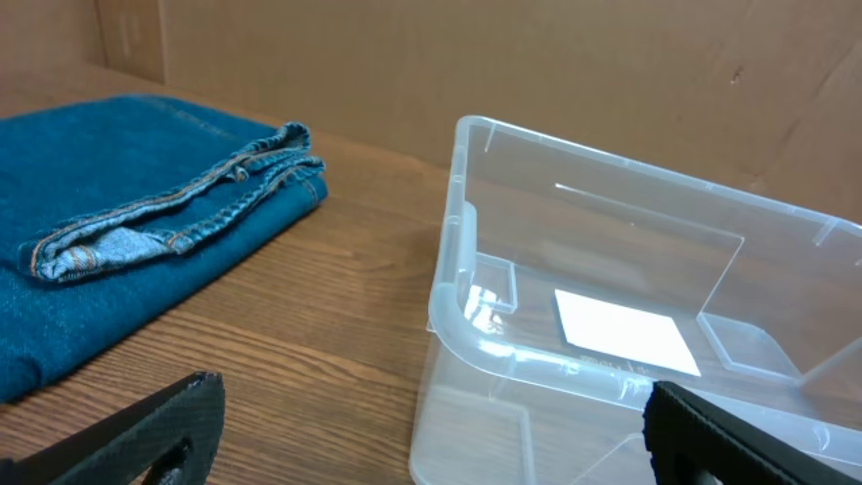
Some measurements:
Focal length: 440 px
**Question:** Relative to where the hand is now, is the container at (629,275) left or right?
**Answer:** right

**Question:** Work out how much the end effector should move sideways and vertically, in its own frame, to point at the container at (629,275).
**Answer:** The sideways and vertical offset from the gripper's axis to the container at (629,275) is 7.7 inches right and 5.8 inches down.

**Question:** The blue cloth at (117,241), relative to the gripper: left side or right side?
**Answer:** Left for the blue cloth.

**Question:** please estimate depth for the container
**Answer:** The depth is 17.1 inches.

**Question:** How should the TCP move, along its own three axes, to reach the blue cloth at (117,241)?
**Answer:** Move the gripper 7.6 inches left, 1.7 inches down and 6.7 inches forward.

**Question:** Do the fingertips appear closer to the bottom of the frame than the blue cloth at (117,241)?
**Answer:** Yes.

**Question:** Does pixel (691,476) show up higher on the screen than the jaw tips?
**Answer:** No.

